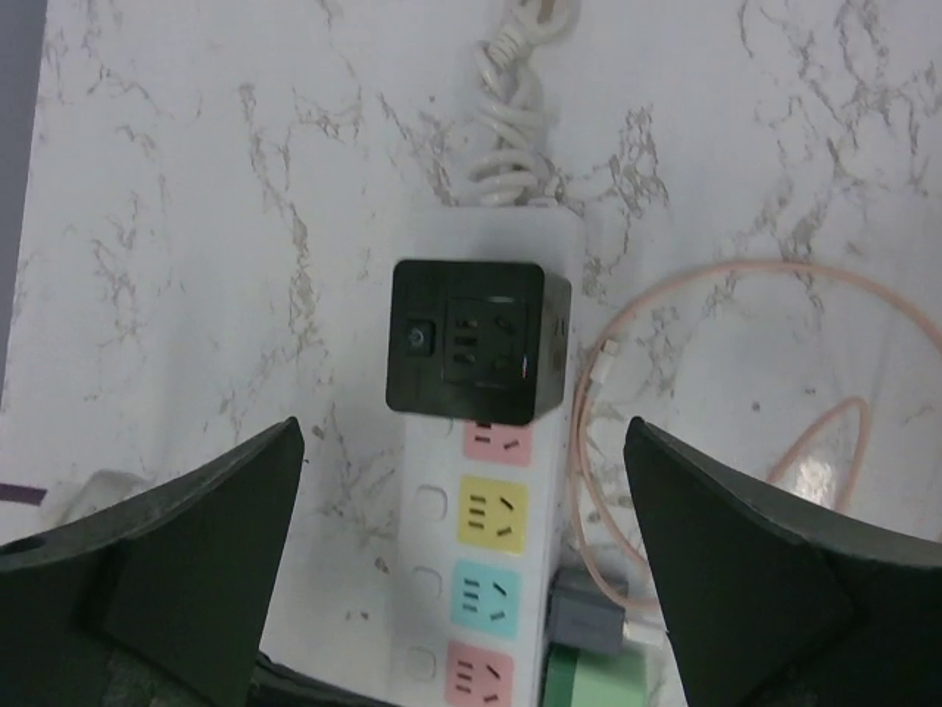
The yellow outlet's position minus the fingertip position, in camera axes x right, y up, z backward, units of cm: what is it? Answer: (1.3, -5.1, -12.3)
